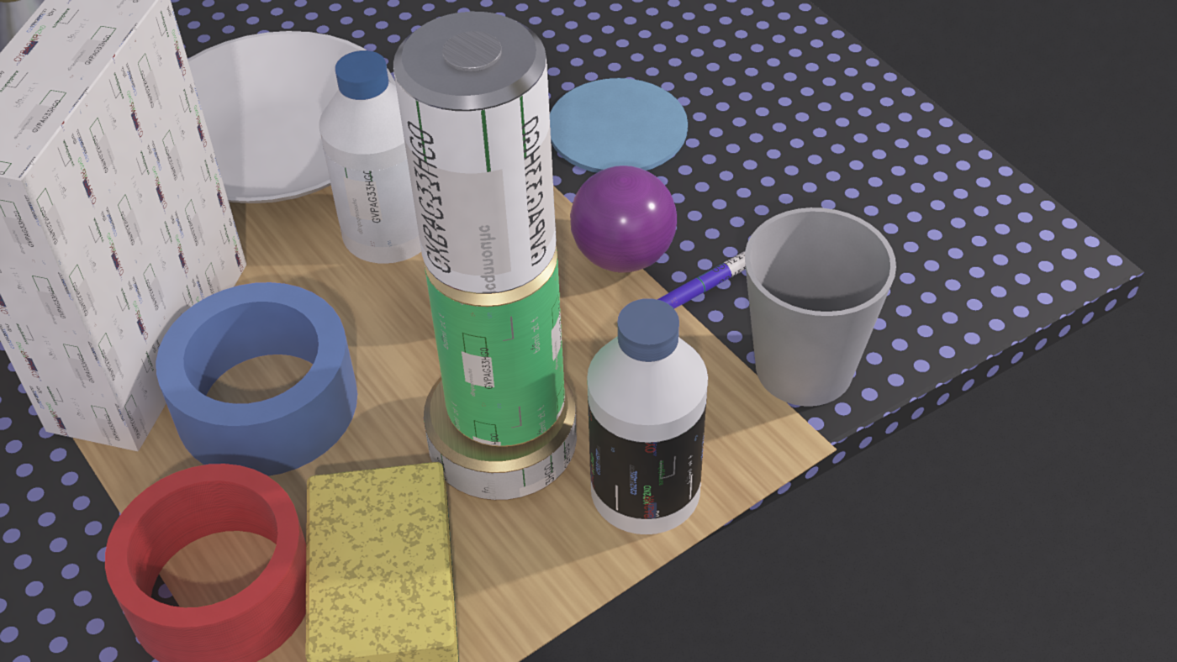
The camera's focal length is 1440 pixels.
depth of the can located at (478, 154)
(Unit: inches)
24.4
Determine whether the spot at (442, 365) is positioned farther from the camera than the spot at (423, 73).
Yes
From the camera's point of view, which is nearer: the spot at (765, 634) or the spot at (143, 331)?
spot at (143, 331)
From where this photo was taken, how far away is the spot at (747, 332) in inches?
34.7
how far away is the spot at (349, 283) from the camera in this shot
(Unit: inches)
36.0
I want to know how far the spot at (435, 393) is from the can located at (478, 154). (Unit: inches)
8.8
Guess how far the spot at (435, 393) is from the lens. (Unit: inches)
31.8
